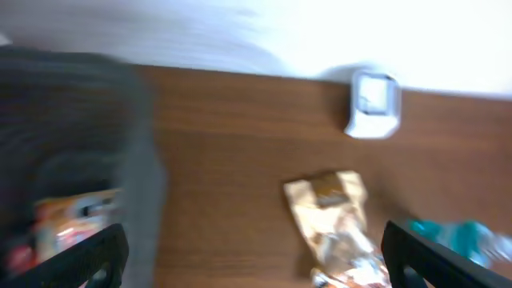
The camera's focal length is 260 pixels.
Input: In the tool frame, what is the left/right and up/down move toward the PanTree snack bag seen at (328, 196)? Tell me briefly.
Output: The gripper should go 14.1cm right and 24.2cm down.
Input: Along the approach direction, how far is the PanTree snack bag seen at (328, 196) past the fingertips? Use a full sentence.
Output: The remaining forward travel before the fingers are even with the PanTree snack bag seen at (328, 196) is 34.1cm.
